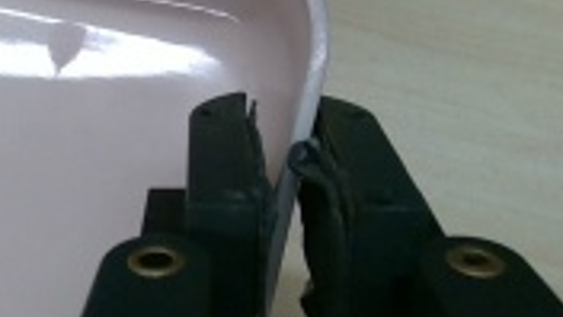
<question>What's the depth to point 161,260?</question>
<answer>About 74 millimeters</answer>
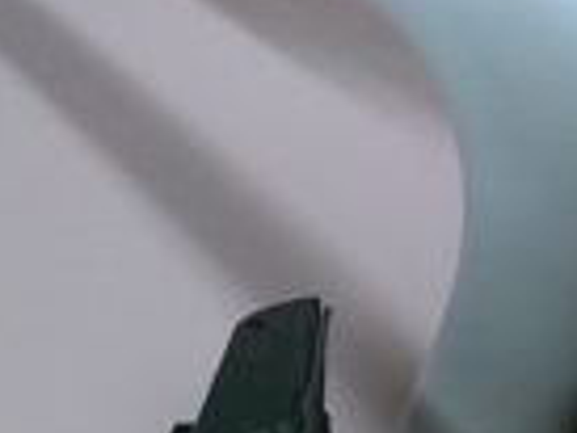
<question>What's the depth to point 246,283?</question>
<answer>About 145 millimeters</answer>
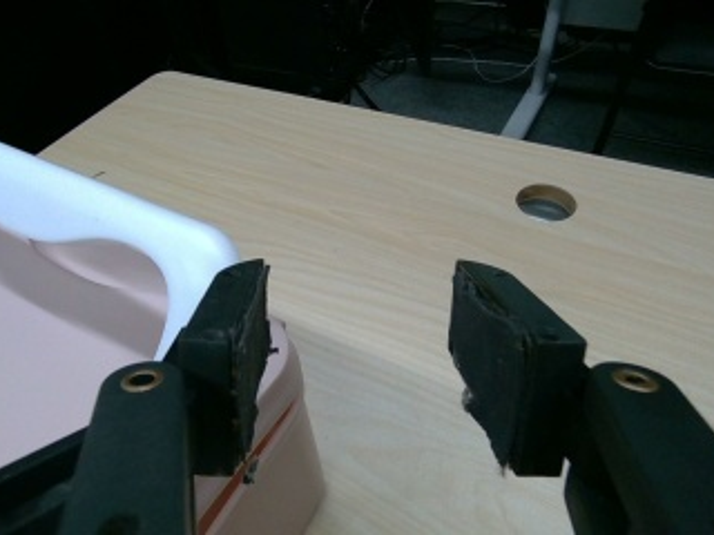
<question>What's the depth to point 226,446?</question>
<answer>About 74 millimeters</answer>
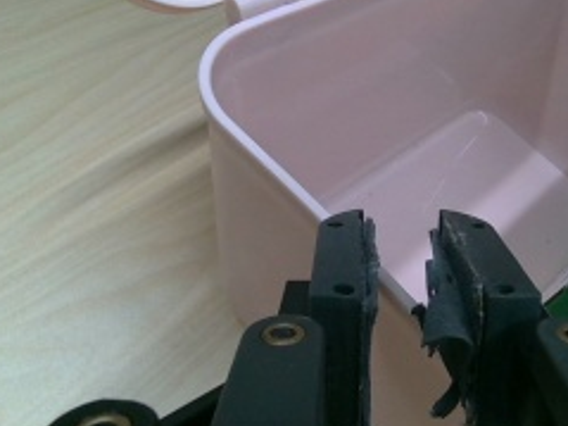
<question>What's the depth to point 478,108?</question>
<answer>About 313 millimeters</answer>
